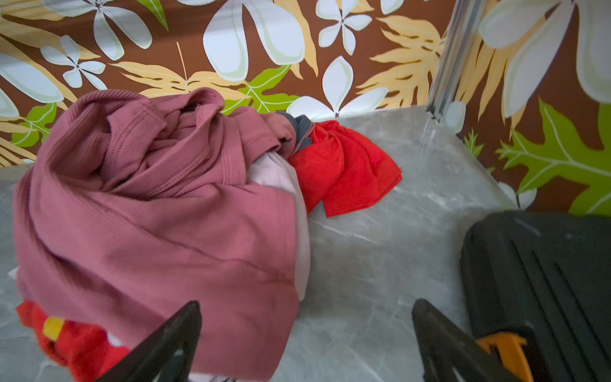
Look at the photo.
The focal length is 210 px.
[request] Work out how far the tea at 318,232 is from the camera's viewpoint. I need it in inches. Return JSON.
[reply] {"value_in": null}
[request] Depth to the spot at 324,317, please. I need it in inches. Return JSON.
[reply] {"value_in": 8.9}
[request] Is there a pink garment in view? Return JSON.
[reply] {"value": true}
